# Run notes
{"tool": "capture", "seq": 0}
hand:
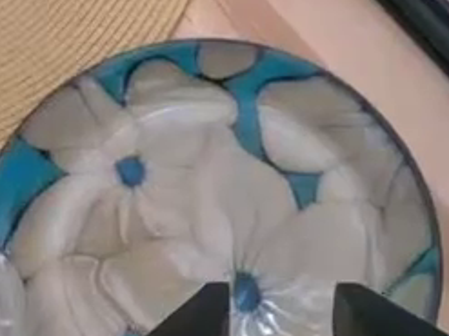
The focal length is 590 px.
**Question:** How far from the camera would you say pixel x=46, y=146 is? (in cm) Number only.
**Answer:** 28.8

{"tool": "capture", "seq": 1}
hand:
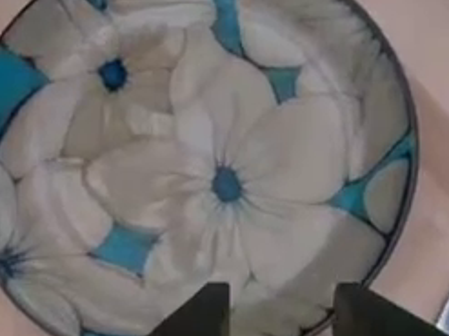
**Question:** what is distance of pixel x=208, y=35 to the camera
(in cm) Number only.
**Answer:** 31.6

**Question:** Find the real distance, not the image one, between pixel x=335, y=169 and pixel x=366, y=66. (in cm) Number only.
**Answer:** 5.2

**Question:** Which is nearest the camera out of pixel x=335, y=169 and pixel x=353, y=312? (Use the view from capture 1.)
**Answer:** pixel x=353, y=312

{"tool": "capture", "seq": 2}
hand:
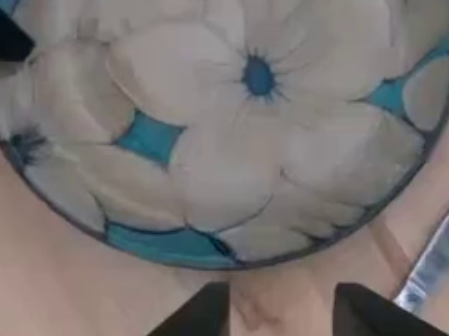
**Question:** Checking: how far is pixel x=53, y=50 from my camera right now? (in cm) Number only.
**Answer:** 27.7

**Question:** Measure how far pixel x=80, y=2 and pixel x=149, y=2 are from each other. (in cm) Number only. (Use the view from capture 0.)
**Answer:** 4.0

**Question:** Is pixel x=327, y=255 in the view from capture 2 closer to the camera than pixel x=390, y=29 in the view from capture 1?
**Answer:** Yep

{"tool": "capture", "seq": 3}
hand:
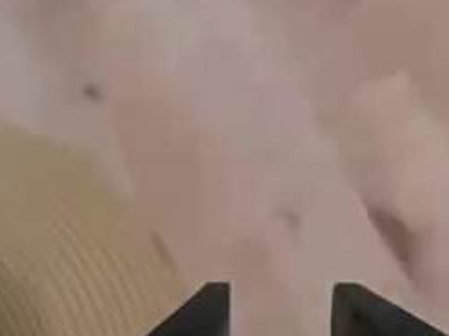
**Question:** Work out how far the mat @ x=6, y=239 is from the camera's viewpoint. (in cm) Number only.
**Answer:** 28.0

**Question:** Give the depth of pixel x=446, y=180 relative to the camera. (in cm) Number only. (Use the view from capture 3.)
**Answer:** 23.6

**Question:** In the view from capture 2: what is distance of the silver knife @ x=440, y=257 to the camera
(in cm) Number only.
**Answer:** 26.6

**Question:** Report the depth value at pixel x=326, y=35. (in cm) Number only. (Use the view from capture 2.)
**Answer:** 28.4

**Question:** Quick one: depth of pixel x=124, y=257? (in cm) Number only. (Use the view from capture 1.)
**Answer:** 28.6

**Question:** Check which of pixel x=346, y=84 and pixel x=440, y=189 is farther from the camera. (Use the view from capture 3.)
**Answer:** pixel x=346, y=84

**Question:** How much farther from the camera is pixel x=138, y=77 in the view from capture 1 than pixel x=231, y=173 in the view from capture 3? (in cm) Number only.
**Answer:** 4.7

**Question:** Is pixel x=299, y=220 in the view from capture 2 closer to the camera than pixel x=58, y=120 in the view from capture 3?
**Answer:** Yep

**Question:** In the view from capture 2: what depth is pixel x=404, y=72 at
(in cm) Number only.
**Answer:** 27.4

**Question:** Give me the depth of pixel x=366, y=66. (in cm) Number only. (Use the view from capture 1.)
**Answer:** 29.1

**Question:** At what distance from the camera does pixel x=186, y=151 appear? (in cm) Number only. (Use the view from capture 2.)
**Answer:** 27.3

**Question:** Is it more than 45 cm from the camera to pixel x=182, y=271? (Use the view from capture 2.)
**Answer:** Nope

